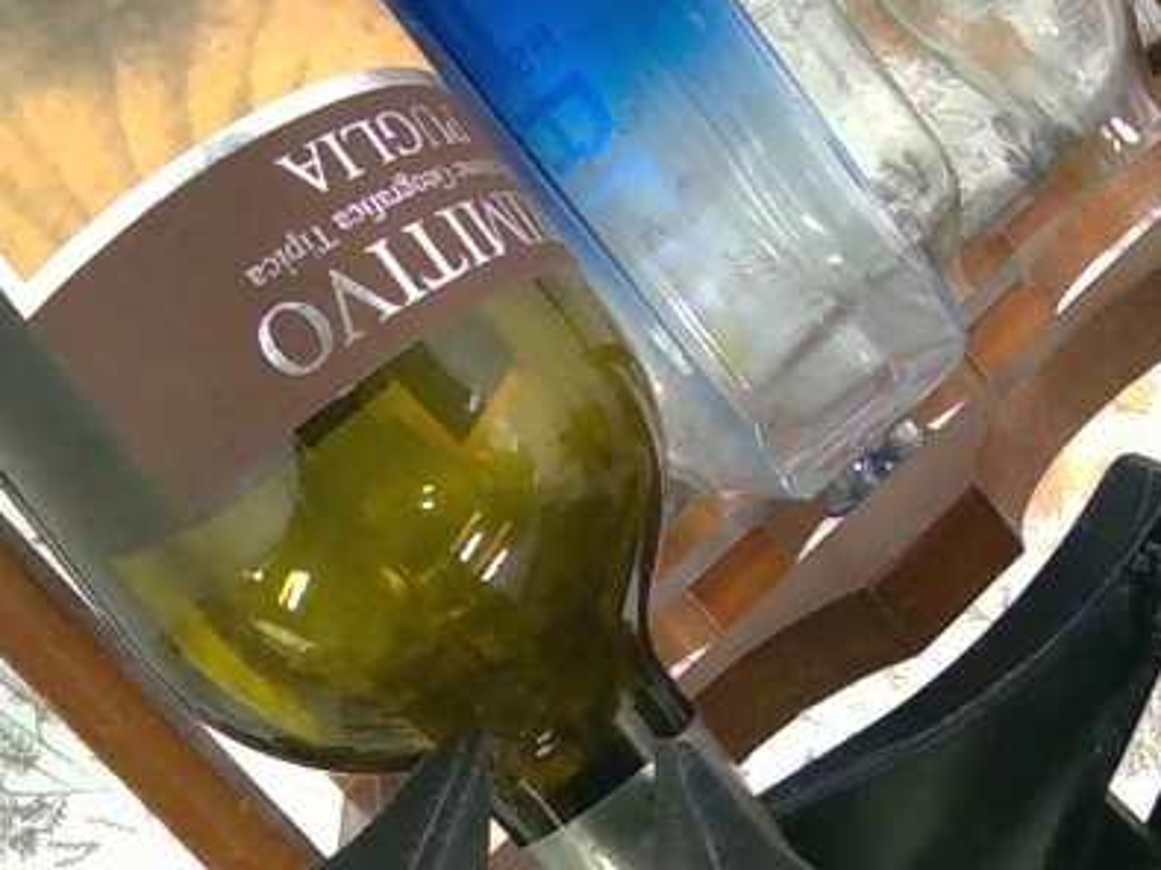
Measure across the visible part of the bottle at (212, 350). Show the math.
Real size ~ 6.4 cm
Edge pixels: (21, 500), (482, 141)
Size in pixels = sqrt((482 - 21)**2 + (500 - 141)**2) = 584 px
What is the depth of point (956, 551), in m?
0.20
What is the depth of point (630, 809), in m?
0.15
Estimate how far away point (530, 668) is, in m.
0.14
